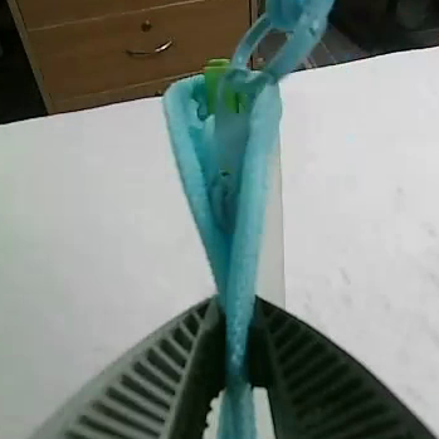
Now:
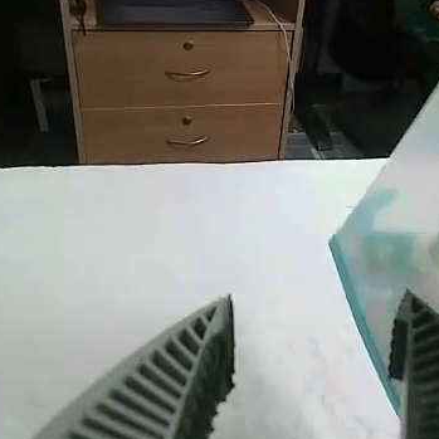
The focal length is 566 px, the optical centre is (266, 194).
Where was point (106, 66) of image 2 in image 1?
out of view
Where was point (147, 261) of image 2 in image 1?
[114, 227]
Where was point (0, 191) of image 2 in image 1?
out of view
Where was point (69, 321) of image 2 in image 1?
[36, 314]
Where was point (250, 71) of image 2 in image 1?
out of view
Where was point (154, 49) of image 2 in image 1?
out of view
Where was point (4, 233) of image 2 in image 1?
out of view
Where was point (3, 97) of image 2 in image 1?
out of view
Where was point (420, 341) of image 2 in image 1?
on the gripper
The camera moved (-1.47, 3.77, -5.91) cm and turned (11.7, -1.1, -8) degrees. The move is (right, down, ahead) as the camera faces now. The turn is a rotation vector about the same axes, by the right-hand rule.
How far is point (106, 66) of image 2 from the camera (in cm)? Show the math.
Match in image 1: out of view, so can't triangulate
Depth ~ 125.1 cm
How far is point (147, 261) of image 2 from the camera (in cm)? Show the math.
Match in image 1: (114, 227)
Lens distortion: small
Corrected for the turn = (114, 227) rotated by (-11.7, 1.1, 8) degrees = (110, 324)
Parallax in y = 324 - 261 = 63 px
Pixels from centre = 324 - 194 = 130 px
Depth = (focal length * move down - pixels from centre * move ahead) / parallax = (566 * 3.77 - 130 * (-5.91)) / 63 = (2133.82 - (-768.3)) / 63 = 2902.12 / 63 = 46.1 cm
